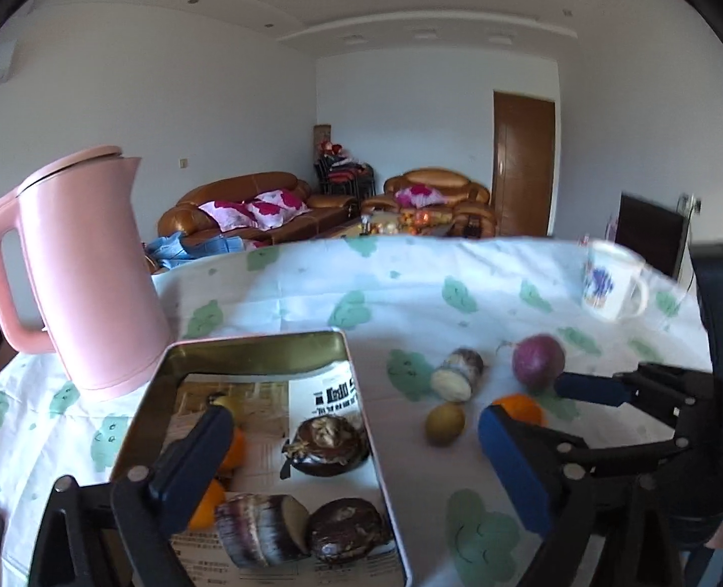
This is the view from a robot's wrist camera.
the surface at column 333, row 220–the surface at column 447, row 142 distance ... 2.12 m
the surface at column 286, row 203 → the surface at column 275, row 225 length ... 0.51 m
the surface at column 305, row 572 observed depth ... 0.11 m
the surface at column 286, row 203 camera range ... 2.91 m
